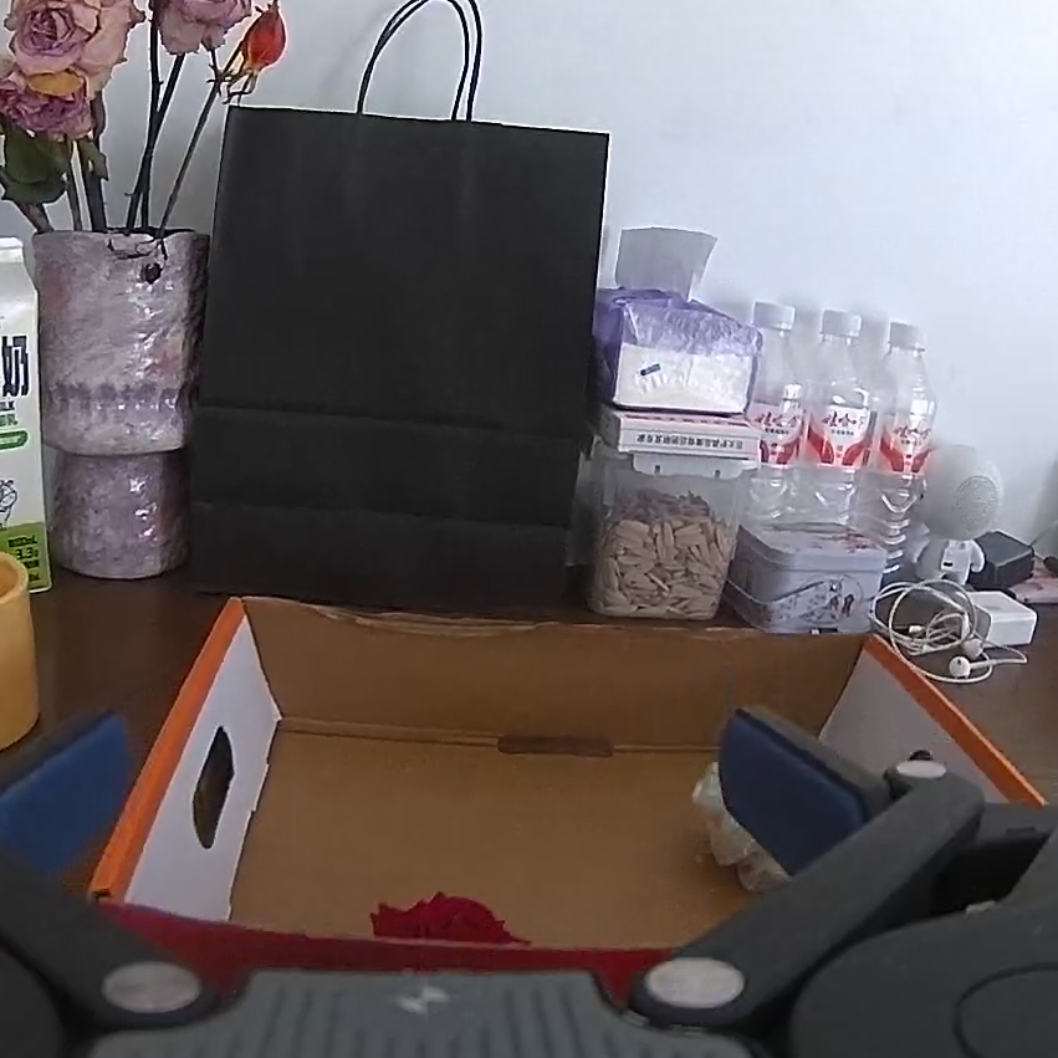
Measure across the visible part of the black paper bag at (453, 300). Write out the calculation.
True span ~ 25.0 cm
Endpoints: (207, 279), (590, 312)
Span in the image = sqrt((590 - 207)**2 + (312 - 279)**2) = 384 px
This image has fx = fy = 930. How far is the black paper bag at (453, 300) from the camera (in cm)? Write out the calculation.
Distance from the camera = focal length * true span / span in the image = 930 * 25.0 / 384 = 60.5 cm
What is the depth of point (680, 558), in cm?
63.1
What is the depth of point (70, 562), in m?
0.635
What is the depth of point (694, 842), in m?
0.386
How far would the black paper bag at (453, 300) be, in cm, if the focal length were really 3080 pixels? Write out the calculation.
Distance from the camera = focal length * true span / span in the image = 3080 * 25.0 / 384 = 200.5 cm
